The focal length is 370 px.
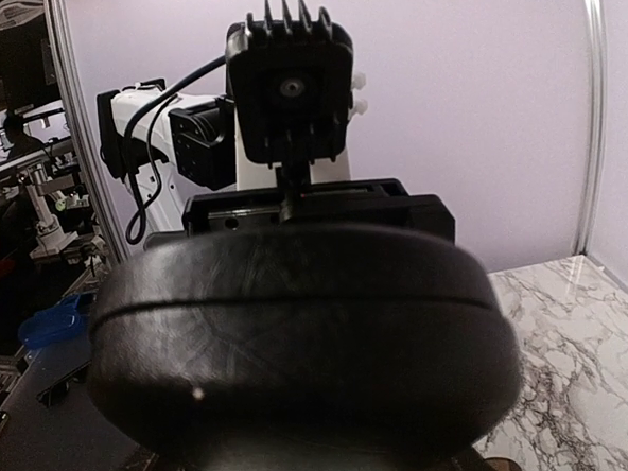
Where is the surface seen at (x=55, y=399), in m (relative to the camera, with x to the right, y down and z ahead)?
(-0.440, 0.283, 0.475)

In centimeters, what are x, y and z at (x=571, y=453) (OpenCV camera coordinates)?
(31.3, 25.8, 31.1)

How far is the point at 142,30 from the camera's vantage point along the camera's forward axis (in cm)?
51.8

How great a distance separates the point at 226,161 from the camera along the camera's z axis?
0.809ft

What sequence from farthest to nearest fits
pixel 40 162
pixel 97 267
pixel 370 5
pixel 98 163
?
pixel 97 267 > pixel 40 162 > pixel 98 163 > pixel 370 5

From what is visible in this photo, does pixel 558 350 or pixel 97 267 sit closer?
pixel 558 350

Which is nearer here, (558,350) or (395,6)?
(558,350)

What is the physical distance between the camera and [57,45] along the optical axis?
0.497m

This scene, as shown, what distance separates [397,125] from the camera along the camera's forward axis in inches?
24.25

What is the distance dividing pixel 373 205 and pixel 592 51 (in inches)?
30.53

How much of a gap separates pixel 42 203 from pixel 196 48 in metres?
0.913

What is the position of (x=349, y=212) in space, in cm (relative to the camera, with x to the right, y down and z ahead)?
(1.4, -0.9, 14.5)

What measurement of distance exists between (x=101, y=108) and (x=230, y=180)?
0.258m

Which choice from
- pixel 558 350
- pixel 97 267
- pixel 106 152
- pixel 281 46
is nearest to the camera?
pixel 281 46

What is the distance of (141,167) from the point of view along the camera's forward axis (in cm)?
43.2

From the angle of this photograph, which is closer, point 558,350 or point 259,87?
point 259,87

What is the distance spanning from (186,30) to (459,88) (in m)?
0.486

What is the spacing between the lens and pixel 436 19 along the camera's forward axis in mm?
533

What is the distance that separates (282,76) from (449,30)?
593 mm

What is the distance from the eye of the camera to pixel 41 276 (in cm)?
245.3

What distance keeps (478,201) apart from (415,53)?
0.310 meters

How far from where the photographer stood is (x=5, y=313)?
196.3 centimetres

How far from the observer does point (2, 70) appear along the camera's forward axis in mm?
545
